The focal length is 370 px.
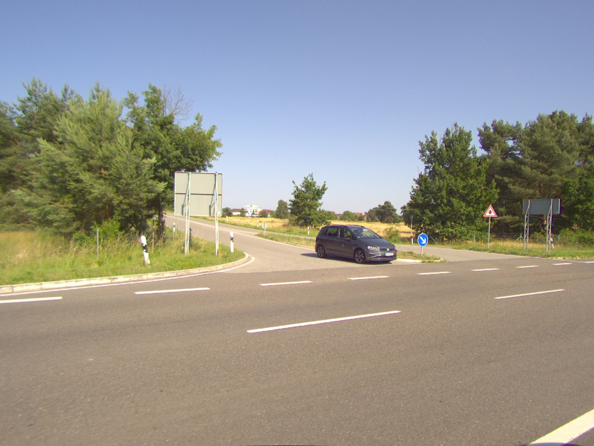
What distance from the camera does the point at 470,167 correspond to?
33.9 m

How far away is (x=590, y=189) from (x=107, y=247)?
4155 cm

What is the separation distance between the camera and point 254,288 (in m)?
8.53

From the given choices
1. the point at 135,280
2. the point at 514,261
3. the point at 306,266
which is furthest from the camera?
the point at 514,261

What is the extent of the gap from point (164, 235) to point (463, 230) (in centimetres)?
2730

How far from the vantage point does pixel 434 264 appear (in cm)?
1458

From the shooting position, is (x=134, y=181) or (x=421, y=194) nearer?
(x=134, y=181)

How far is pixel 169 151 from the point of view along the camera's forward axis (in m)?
17.4

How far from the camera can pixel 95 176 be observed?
591 inches

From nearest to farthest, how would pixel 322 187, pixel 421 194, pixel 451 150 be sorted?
pixel 451 150 → pixel 421 194 → pixel 322 187

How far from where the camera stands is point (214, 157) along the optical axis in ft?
69.8

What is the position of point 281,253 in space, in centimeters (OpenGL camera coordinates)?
(-82, -147, -1837)

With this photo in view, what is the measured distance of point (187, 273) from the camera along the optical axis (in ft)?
35.6

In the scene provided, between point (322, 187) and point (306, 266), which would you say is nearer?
point (306, 266)

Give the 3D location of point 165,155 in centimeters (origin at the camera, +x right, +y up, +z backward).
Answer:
(-647, 317, -1777)

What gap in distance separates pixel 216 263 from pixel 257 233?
2027 centimetres

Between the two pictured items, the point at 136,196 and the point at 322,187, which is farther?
the point at 322,187

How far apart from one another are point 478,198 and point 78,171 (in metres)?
32.7

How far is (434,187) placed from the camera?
34.4m

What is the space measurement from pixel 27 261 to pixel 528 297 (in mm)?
12336

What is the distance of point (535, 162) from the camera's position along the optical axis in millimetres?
40753

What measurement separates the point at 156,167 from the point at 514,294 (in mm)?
15334

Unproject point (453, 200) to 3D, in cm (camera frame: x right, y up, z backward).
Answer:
(1445, 198, -3426)
